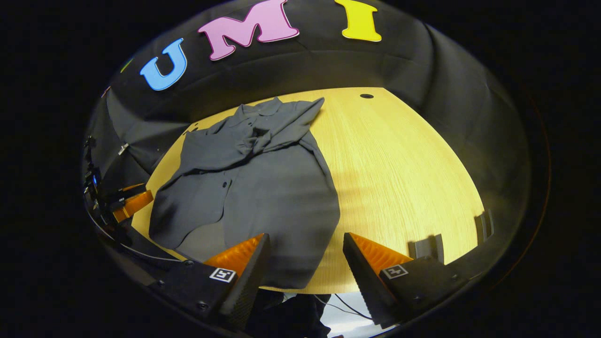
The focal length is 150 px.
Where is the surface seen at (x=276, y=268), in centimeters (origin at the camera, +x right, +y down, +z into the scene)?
(-3.5, 15.3, 16.9)

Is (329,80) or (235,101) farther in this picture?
(235,101)

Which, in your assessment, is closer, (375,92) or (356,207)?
(356,207)

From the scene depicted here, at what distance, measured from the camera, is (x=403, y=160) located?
243mm

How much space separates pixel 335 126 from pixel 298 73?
0.37 metres

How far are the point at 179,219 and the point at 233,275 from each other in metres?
0.33

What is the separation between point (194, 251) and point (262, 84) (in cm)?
69.4

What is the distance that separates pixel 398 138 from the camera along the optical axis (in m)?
0.28

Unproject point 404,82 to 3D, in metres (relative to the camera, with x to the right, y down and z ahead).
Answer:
(0.467, -0.463, 0.432)

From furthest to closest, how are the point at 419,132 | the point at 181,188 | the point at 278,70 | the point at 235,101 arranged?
the point at 235,101 → the point at 278,70 → the point at 181,188 → the point at 419,132

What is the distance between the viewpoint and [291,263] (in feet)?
0.57

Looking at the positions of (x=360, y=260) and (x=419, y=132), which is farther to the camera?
(x=419, y=132)

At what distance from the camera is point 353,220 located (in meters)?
0.20

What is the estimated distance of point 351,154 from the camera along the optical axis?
0.28 meters

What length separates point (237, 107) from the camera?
0.63m

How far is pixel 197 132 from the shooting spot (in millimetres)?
456

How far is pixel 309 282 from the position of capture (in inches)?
5.95

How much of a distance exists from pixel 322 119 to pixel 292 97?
27.8cm

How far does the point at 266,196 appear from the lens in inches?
10.14

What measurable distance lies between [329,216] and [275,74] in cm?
61.4

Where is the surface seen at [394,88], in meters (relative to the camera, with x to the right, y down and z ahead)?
(0.427, -0.443, 0.486)

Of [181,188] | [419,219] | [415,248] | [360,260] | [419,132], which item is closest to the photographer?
[360,260]

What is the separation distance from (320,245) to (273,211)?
0.324ft
